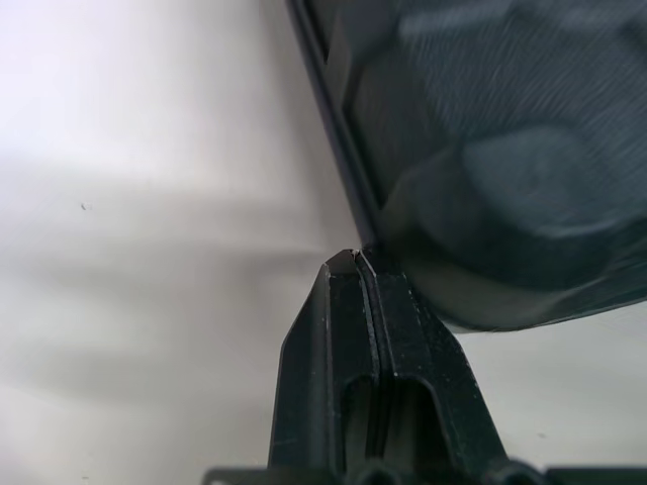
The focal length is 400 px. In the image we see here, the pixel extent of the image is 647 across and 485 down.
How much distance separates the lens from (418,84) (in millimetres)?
73

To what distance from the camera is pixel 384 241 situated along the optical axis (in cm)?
9.2

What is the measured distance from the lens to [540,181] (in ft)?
0.213

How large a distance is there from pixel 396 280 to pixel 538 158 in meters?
0.032

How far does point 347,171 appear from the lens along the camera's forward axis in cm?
10.7

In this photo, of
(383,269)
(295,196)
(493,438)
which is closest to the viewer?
(493,438)

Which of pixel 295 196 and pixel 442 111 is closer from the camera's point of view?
pixel 442 111

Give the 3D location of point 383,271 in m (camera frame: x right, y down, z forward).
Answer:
(0.011, 0.005, 0.076)

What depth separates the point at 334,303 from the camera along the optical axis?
0.070 m

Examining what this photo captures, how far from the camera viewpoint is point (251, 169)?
0.126 metres

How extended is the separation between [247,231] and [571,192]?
8.4cm

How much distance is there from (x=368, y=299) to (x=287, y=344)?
0.053 ft

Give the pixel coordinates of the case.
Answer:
[485,152]

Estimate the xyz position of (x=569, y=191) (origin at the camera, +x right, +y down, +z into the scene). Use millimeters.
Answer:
(40, -9, 65)

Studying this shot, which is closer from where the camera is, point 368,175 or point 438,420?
point 438,420

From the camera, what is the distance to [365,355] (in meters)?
0.062

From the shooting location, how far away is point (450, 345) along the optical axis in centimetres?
6.6
